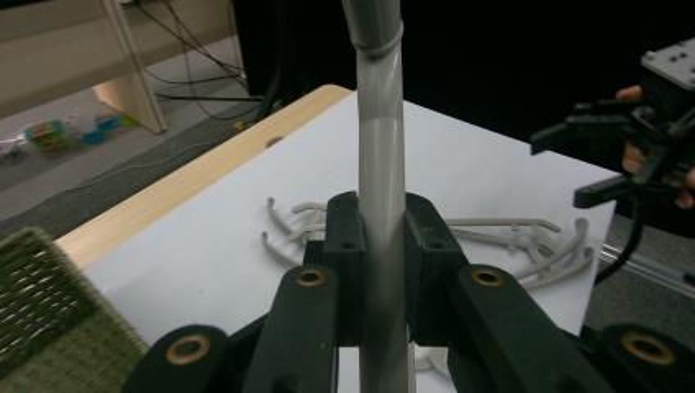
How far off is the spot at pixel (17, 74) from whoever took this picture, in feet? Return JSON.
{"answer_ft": 4.2}

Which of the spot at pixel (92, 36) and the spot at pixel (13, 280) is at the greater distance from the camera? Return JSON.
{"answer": "spot at pixel (92, 36)"}

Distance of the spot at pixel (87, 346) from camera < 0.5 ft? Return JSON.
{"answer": false}

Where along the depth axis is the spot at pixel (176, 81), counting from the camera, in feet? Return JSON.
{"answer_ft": 7.1}

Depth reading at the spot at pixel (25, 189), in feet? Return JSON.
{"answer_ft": 4.9}

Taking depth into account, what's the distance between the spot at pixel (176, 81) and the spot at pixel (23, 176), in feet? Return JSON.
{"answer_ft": 3.1}

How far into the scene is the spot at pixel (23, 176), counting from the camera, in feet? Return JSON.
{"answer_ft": 5.1}

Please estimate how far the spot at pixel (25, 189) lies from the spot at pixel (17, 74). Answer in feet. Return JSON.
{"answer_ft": 1.6}

